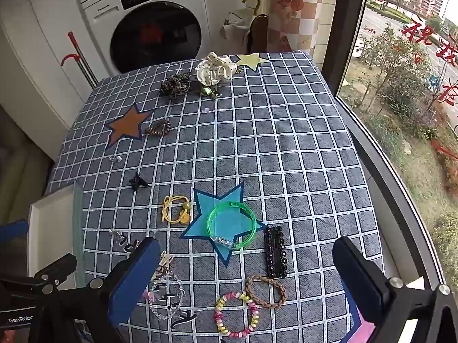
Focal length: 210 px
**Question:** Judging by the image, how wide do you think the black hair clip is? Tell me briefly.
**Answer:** About 32 millimetres.

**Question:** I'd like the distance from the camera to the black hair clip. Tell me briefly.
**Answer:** About 297 millimetres.

